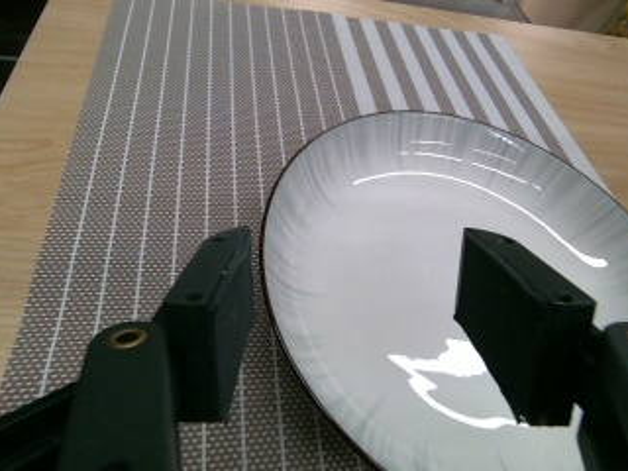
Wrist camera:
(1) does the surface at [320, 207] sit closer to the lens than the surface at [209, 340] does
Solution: no
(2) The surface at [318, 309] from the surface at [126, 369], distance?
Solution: ~0.11 m
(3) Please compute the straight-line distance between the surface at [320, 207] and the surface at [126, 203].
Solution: ~0.09 m
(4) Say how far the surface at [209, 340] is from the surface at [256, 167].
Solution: ~0.15 m
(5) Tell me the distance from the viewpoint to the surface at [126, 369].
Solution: ~0.06 m
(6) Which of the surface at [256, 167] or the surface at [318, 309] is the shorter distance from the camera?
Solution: the surface at [318, 309]
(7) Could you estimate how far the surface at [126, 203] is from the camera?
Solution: ~0.19 m
